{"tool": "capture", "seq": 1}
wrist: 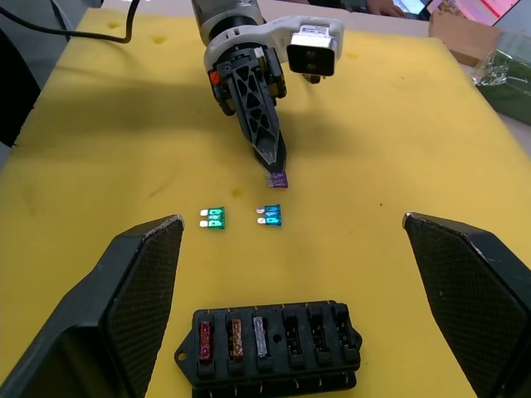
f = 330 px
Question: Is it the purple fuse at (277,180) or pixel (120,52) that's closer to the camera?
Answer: the purple fuse at (277,180)

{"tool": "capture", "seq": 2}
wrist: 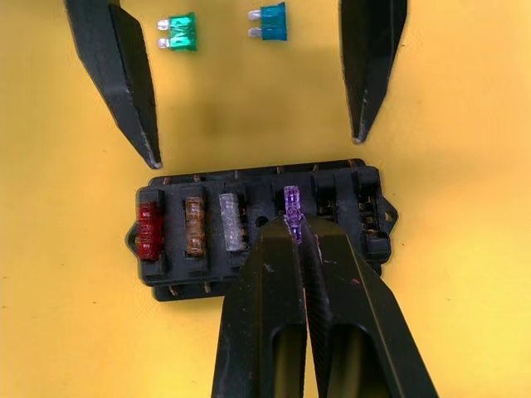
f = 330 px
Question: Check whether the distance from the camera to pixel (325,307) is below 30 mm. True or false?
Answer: false

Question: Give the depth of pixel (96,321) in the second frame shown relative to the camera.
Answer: 131 mm

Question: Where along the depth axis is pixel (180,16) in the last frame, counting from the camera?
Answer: 150 mm

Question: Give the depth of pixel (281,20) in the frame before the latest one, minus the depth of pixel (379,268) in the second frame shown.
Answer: 131 mm

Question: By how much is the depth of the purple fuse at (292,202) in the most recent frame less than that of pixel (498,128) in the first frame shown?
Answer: 280 mm

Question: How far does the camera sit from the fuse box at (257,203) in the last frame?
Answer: 118 mm

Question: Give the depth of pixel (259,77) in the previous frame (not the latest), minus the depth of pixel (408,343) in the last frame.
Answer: 192 mm

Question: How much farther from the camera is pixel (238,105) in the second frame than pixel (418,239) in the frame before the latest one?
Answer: 53 mm

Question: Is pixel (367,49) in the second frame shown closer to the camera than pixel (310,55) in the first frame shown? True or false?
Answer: true

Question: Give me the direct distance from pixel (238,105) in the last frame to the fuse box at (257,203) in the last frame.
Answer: 55 mm

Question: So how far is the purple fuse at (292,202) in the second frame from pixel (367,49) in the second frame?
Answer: 54 mm

